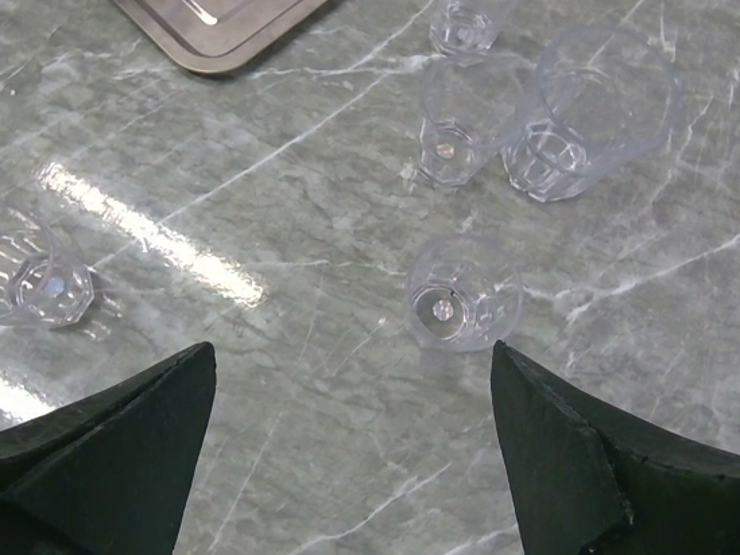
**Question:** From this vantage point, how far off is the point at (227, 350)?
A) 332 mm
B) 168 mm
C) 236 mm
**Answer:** A)

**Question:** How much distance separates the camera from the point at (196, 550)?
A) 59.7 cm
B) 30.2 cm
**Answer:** B)

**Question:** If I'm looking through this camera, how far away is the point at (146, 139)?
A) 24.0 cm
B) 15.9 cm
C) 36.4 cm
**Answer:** C)

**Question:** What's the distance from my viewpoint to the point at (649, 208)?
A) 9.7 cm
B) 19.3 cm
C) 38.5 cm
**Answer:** C)

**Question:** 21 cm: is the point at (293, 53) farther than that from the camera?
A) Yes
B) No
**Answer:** A)

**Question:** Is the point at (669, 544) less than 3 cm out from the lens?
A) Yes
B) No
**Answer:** B)

